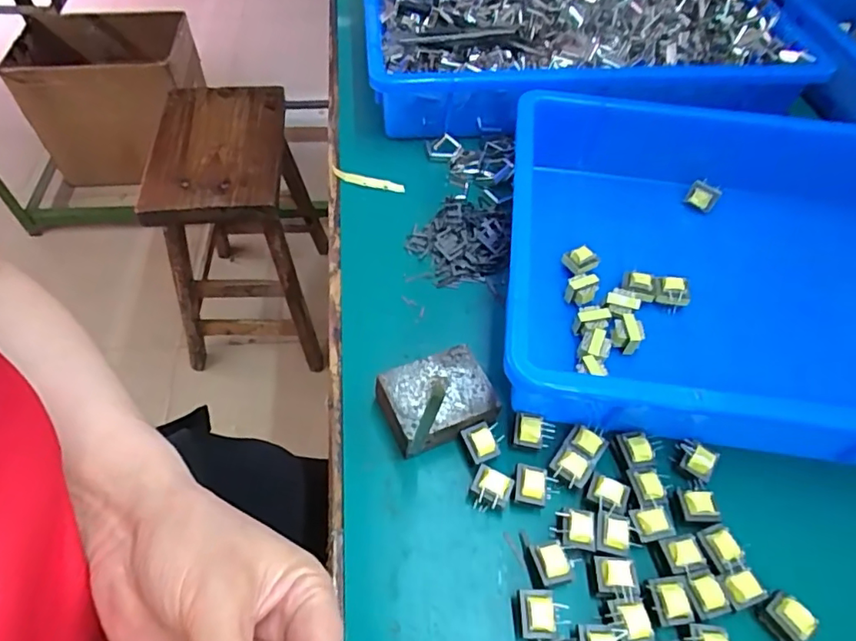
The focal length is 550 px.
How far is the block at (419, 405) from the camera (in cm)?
30.3
